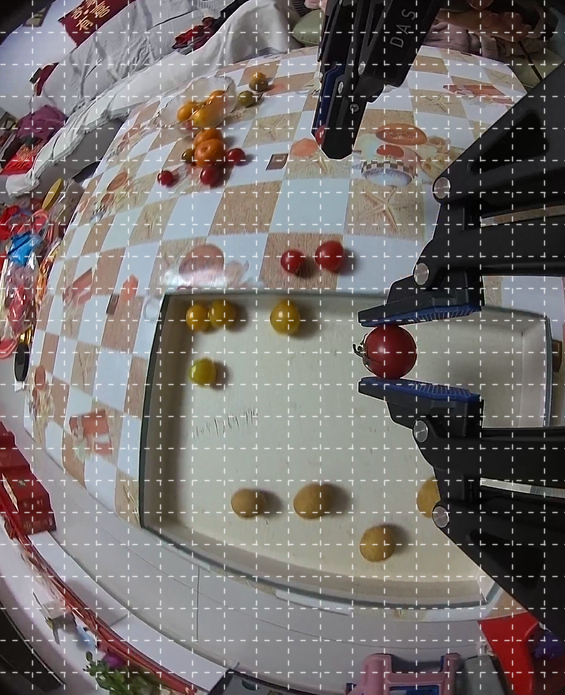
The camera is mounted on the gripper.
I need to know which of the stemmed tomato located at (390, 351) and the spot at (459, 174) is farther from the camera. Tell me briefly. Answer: The stemmed tomato located at (390, 351), it's more distant.
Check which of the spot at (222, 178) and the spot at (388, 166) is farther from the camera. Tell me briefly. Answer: The farther one is the spot at (222, 178).
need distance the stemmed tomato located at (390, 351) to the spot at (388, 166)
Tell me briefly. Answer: Best guess: 8.1in.
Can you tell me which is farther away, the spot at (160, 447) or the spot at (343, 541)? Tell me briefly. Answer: The spot at (160, 447) is further away.
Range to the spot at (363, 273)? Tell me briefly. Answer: Somewhere near 8.0in.
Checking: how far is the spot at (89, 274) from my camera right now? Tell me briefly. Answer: Roughly 12.8in from the viewpoint.
